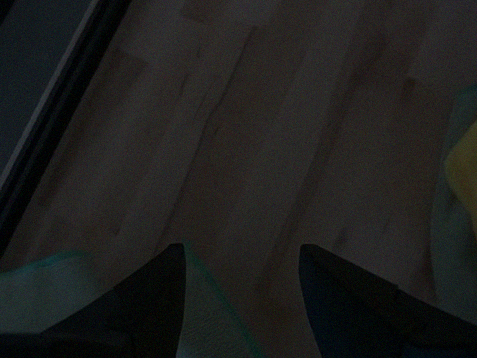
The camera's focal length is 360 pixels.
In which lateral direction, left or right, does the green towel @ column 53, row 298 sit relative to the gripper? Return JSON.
{"estimate": "left"}
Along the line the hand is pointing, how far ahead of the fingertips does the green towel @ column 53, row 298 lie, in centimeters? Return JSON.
{"estimate_cm": 10.6}
